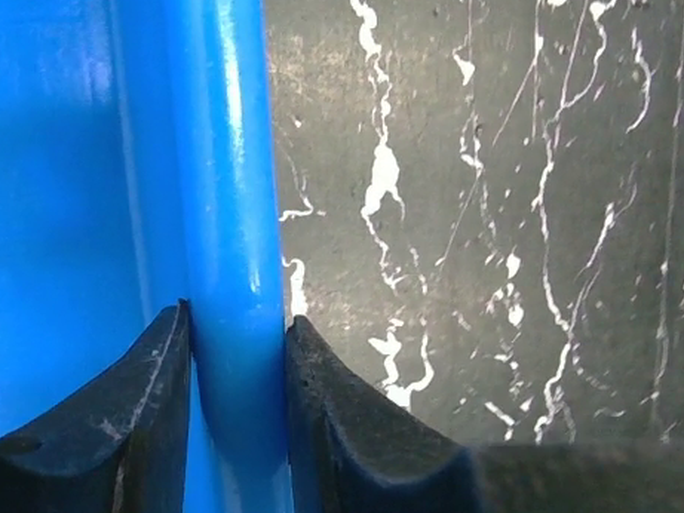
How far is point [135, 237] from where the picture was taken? 0.223 m.
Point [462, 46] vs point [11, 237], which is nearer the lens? Point [11, 237].
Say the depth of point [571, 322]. 0.290 m.
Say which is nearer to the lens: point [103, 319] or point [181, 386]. Point [181, 386].
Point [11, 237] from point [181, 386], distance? 0.133 m.
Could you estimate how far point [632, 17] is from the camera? 0.268 m.
